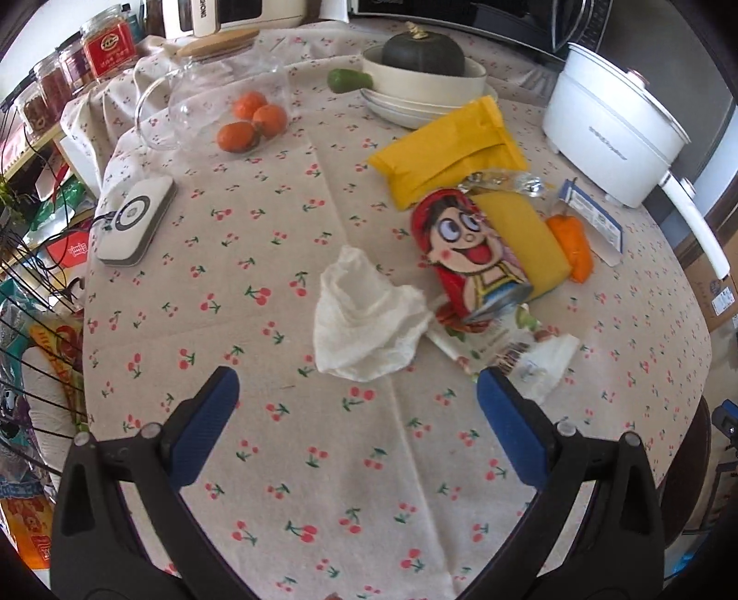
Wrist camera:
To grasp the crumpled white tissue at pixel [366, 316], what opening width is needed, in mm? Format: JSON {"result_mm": 61}
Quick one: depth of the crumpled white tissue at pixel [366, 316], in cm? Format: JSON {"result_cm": 15}
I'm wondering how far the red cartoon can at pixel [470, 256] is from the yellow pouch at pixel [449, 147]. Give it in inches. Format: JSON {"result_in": 4}
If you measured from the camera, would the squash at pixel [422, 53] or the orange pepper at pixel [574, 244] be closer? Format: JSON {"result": "orange pepper"}
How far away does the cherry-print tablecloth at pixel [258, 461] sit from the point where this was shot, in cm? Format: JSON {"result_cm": 13}
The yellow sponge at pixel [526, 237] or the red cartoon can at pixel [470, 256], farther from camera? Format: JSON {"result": "yellow sponge"}
